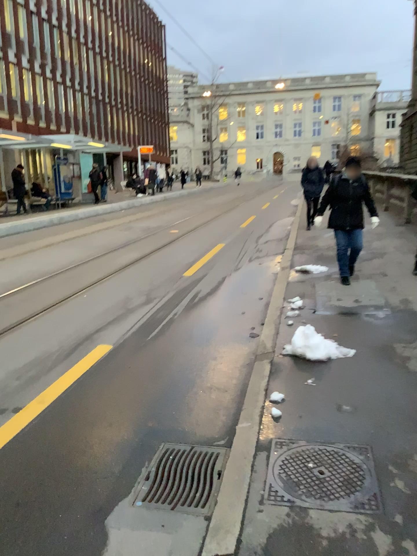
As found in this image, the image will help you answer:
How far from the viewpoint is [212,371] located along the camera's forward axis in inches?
142

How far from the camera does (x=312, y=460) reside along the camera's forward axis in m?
2.31

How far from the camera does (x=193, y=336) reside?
14.5 feet

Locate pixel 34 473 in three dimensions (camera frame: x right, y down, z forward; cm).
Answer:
(-92, 107, 245)

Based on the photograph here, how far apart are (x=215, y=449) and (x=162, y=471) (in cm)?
33

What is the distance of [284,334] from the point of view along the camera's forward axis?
4.07 meters

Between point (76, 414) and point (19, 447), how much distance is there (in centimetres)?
43

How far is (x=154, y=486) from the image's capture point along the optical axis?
231 centimetres

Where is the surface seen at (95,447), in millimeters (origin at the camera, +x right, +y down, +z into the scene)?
(-646, 1013, 2668)

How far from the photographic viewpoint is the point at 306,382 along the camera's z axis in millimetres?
3145

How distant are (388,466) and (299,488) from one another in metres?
0.47

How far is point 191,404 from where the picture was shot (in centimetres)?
312

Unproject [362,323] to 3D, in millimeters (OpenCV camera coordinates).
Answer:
(1426, 476, 4250)

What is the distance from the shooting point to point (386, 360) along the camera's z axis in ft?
11.2

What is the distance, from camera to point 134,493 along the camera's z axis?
2.26 m

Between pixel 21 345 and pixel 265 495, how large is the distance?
3.01 meters

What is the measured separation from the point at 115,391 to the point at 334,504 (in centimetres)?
183
